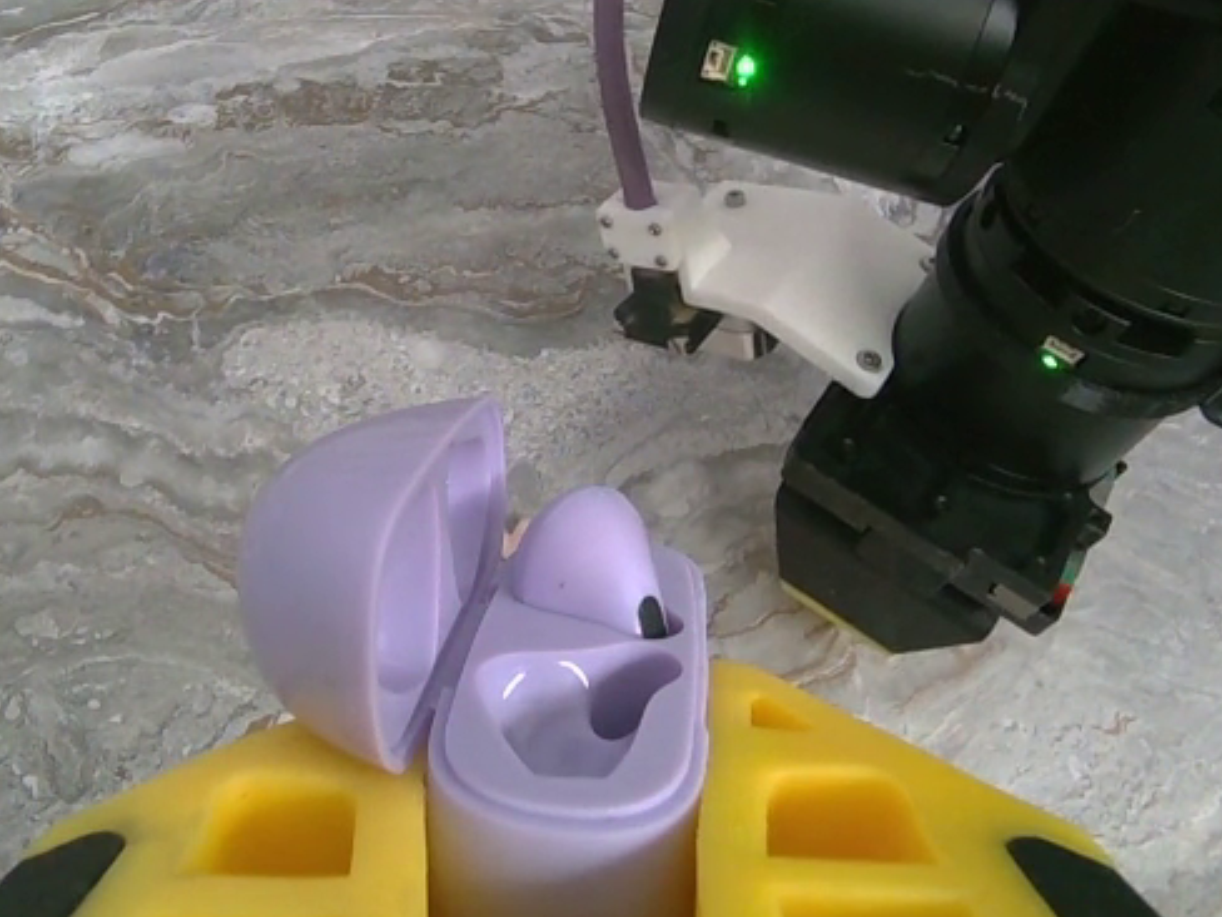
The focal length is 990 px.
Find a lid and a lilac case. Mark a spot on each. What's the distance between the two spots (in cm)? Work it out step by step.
Lid: pixel (374, 537), depth ≈ 6.8 cm
Lilac case: pixel (564, 720), depth ≈ 7.9 cm
Offset across the image ≈ 2.2 cm
Depth offset = 7.9 − 6.8 = 1.1 cm
Total distance = √(offset across the image² + depth offset²) = √(2.2² + 1.1²) = 2.5 cm
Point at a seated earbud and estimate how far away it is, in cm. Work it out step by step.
Pixel: (579, 564)
Edge pixels: (523, 534), (655, 572)
Size in the image = √((655 − 523)² + (572 − 534)²) = 137 px
Physical size ≈ 1.2 cm
Distance from the camera = focal length × physical size / size in the image = 990 × 1.2 / 137 = 8.7 cm
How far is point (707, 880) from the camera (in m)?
0.060
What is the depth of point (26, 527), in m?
0.266
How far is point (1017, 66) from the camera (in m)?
0.146
